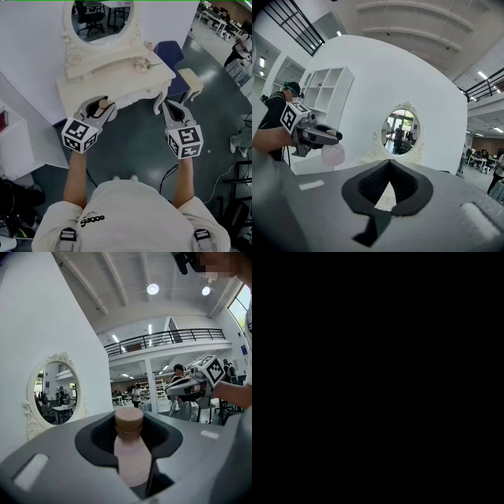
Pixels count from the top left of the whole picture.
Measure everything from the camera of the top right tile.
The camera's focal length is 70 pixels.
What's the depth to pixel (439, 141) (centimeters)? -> 74.1
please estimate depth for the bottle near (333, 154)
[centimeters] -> 19.4
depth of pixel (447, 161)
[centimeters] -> 71.0
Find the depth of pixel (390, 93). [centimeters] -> 88.8
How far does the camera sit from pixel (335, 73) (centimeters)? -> 90.3
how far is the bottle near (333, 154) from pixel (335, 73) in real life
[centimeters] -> 121.5
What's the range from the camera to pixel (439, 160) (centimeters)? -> 73.1
